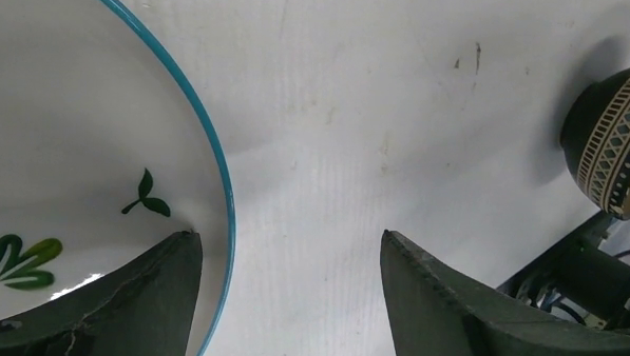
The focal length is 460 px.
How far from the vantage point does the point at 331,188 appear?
20.3cm

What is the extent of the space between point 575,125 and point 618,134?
0.111ft

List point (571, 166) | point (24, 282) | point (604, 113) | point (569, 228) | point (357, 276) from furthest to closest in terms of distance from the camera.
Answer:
point (569, 228)
point (571, 166)
point (604, 113)
point (357, 276)
point (24, 282)

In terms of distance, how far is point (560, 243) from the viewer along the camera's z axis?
1.611 ft

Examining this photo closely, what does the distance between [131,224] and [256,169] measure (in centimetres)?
4.9

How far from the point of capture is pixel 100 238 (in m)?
0.139

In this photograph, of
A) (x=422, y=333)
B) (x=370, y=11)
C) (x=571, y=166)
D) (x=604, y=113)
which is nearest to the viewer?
(x=422, y=333)

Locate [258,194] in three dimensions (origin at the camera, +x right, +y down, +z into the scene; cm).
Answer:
(-2.2, 0.6, 17.5)

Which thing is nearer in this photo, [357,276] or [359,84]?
[359,84]

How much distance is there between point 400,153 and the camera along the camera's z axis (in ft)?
0.742

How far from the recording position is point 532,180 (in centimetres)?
36.2

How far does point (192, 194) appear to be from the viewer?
6.10 inches

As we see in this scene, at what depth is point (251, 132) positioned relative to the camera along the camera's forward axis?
160mm

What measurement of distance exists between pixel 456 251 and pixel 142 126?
256mm

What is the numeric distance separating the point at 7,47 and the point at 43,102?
1.5 cm

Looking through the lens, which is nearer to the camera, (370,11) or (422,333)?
(422,333)

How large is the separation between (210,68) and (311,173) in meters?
0.068

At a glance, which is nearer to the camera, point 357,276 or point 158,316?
point 158,316

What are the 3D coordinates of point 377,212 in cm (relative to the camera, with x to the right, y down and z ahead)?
(3.1, 1.8, 23.6)

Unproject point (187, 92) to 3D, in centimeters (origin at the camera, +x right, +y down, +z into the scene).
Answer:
(-3.8, -2.5, 13.5)

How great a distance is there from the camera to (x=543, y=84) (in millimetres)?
295

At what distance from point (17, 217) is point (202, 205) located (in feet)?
0.189

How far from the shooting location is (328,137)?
7.37 inches
